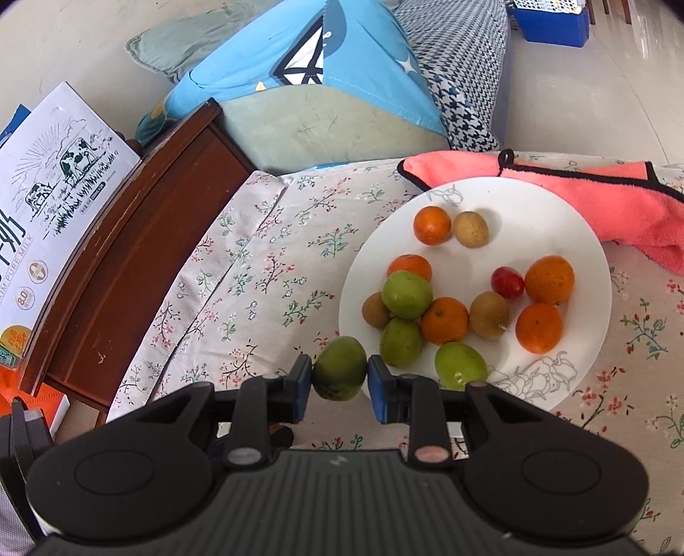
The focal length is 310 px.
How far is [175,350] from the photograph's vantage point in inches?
14.90

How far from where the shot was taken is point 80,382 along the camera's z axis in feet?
0.992

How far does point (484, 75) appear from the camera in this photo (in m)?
0.525

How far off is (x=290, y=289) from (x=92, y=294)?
25.9 cm

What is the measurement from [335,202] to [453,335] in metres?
0.245

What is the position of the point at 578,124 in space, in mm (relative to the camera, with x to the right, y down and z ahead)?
(694, -470, 626)

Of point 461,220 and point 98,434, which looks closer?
point 98,434

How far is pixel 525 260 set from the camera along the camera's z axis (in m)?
0.197

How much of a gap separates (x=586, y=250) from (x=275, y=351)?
10.43 inches

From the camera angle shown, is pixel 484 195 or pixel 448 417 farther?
pixel 484 195

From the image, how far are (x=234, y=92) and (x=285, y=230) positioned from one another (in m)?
0.218

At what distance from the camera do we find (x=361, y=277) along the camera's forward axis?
0.263 metres

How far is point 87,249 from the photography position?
29.3 cm

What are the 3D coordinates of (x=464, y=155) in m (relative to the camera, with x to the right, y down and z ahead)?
(0.122, -0.127, 0.270)

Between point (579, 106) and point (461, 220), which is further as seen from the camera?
point (579, 106)

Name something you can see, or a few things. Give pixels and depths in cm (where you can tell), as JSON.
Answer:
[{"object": "white plate", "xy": [569, 214], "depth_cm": 17.9}, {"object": "pink towel", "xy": [599, 201], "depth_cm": 15.7}, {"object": "green fruit", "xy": [341, 369], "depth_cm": 13.4}, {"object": "milk carton box", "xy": [47, 193]}]

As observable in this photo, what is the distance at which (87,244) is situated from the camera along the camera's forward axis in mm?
292

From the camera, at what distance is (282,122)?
1.301ft
